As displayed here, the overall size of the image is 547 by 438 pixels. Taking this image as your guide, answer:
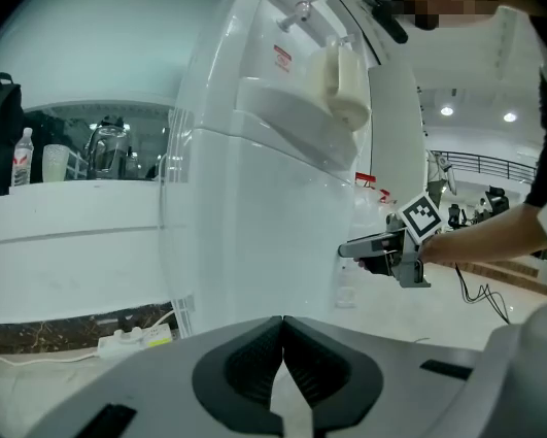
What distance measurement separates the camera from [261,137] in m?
0.136

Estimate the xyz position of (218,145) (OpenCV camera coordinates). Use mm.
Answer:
(-43, -58, 116)

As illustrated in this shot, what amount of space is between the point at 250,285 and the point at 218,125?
14.3cm

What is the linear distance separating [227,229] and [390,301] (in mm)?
783

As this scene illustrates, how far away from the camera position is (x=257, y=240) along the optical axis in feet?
0.481

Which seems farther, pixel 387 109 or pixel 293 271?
pixel 387 109

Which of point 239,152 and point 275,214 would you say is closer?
point 239,152

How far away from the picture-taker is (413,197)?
2.920 ft

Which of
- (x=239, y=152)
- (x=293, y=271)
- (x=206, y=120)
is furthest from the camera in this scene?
(x=293, y=271)

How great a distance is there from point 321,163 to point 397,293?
814 millimetres

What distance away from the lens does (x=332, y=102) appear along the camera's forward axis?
0.141 metres

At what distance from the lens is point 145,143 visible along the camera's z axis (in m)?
0.287

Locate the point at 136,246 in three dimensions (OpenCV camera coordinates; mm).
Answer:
(-302, 53, 277)

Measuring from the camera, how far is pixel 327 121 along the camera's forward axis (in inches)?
6.12

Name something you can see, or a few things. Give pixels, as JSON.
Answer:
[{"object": "power strip", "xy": [135, 335]}]

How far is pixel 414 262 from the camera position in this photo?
20.2 cm

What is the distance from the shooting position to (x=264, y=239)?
5.98 inches

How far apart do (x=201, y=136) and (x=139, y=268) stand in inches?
13.64
